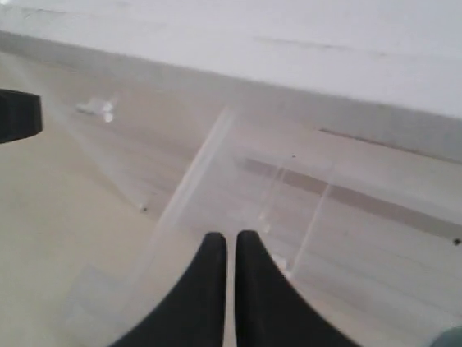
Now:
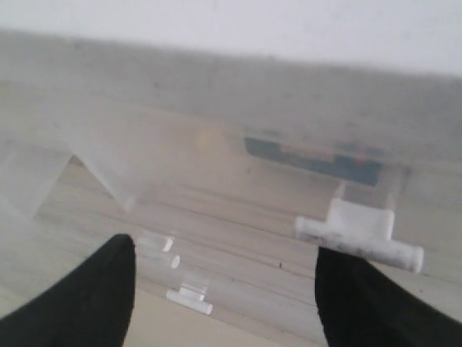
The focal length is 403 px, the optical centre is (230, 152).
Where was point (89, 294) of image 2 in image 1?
on the gripper
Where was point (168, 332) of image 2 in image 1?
hidden
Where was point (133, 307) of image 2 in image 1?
on the gripper
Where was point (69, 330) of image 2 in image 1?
on the gripper
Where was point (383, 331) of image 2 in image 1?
on the gripper
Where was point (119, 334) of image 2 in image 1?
on the gripper
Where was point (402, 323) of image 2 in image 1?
on the gripper
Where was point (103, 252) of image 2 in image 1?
on the gripper
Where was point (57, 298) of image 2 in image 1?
on the gripper
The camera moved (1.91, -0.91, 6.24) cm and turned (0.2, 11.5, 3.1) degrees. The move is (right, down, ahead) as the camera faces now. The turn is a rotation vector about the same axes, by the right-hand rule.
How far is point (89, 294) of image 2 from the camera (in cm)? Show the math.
Match in image 1: it moves with the camera, so can't triangulate
Estimated depth ≈ 8.1 cm
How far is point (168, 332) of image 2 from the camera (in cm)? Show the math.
Match in image 1: hidden, so can't triangulate
Estimated depth ≈ 27.6 cm
